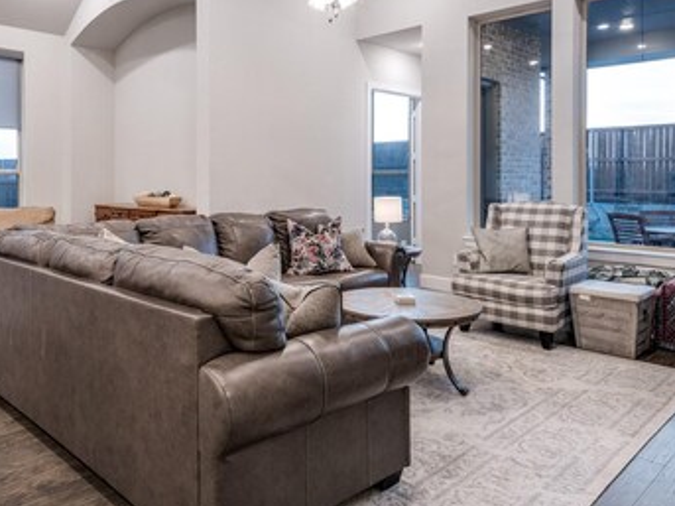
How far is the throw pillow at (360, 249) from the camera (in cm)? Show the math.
Edges: (348, 230), (365, 268)
Actual span ≈ 35.9 cm
Span in the image = √((365 − 348)² + (268 − 230)²) = 42 px
Focal length ≈ 580 px
Depth = focal length × actual span ÷ span in the image = 580 × 35.9 ÷ 42 = 495.8 cm
